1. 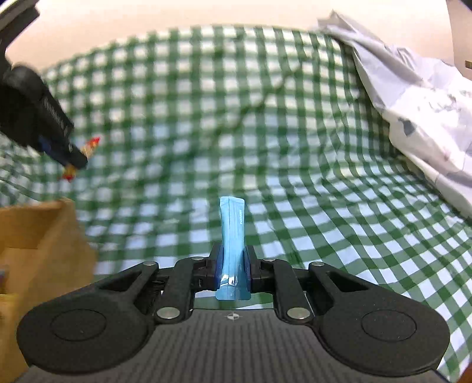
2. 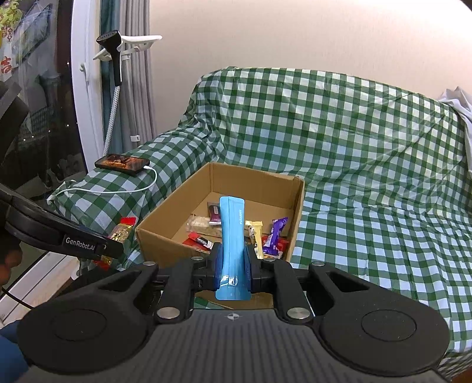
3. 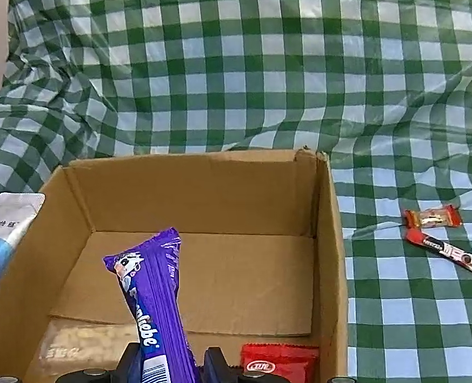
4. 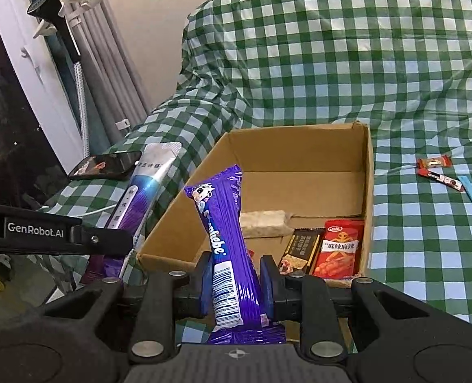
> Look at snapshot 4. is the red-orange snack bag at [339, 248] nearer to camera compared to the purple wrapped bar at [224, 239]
No.
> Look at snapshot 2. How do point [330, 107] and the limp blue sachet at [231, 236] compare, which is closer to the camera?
The limp blue sachet at [231, 236].
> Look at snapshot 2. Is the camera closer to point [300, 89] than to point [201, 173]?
No.
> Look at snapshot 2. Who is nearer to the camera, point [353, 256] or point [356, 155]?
Point [353, 256].
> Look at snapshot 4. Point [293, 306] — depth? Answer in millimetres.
Approx. 89 millimetres.
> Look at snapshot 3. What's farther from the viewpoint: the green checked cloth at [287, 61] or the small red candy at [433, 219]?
The green checked cloth.
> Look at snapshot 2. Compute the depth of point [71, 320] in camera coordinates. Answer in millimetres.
Approx. 42 millimetres.
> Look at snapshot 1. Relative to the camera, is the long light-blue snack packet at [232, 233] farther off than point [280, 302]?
Yes.
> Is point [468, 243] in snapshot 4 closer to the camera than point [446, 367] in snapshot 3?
No.
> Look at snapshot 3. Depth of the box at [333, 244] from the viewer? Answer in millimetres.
Approx. 279 millimetres.
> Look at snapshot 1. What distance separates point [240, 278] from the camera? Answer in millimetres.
Approx. 115 millimetres.
